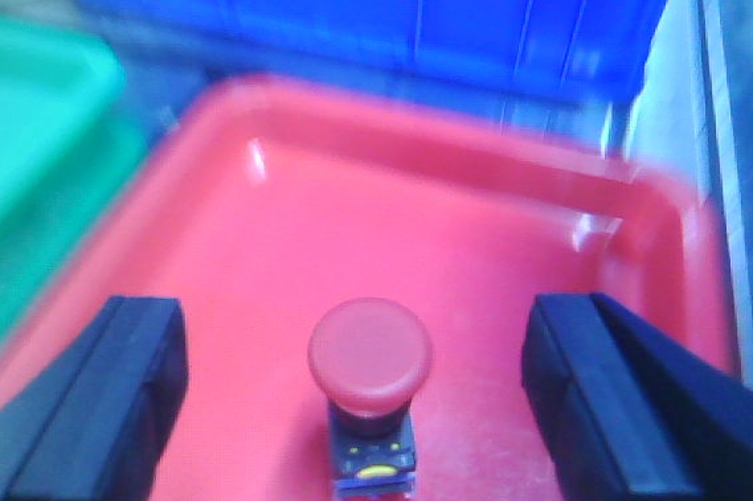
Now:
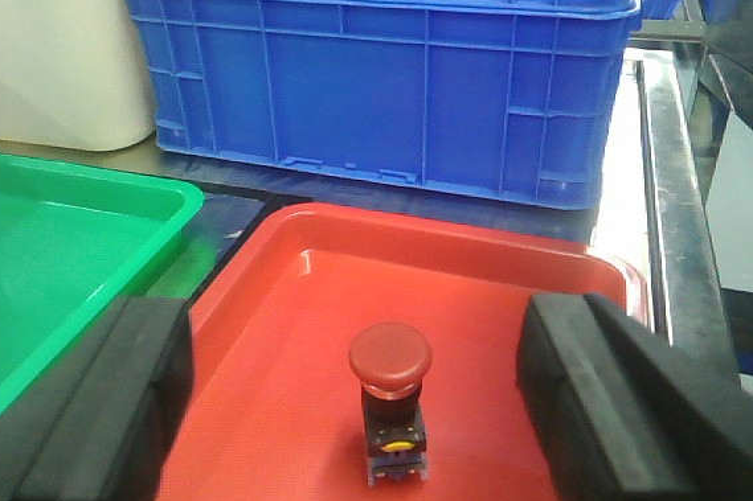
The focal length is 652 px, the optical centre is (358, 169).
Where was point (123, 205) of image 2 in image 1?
[15, 69]
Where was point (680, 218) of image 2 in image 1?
[748, 120]
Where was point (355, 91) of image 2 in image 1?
out of view
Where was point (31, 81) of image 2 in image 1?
out of view
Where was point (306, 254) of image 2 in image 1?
[259, 149]
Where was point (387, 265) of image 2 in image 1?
[365, 168]
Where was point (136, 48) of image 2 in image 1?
out of view
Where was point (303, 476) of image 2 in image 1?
[242, 483]
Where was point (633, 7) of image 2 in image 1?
out of view
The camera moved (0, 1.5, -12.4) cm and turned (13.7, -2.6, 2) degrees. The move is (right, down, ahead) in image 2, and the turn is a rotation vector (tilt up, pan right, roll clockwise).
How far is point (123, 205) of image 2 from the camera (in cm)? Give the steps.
Match in image 1: (15, 69)
Lens distortion: small
With the camera's turn undone = (15, 69) rotated by (-13.7, 2.6, -2) degrees = (53, 237)
Shift in x = 53 - 123 = -70 px
Pixels from centre = 53 - 358 = -305 px
Depth = (focal length * move right - pixels from centre * move ahead) / shift = (652 * 0 - (-305) * (-12.4)) / (-70) = (0 - 3782) / (-70) = -3782 / (-70) = 54.0 cm
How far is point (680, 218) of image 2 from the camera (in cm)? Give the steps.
Match in image 1: (748, 120)
Lens distortion: small
With the camera's turn undone = (748, 120) rotated by (-13.7, 2.6, -2) degrees = (794, 263)
Shift in x = 794 - 680 = 114 px
Pixels from centre = 794 - 358 = 436 px
Depth = (focal length * move right - pixels from centre * move ahead) / shift = (652 * 0 - 436 * (-12.4)) / 114 = (0 - (-5406.4)) / 114 = 5406.4 / 114 = 47.4 cm
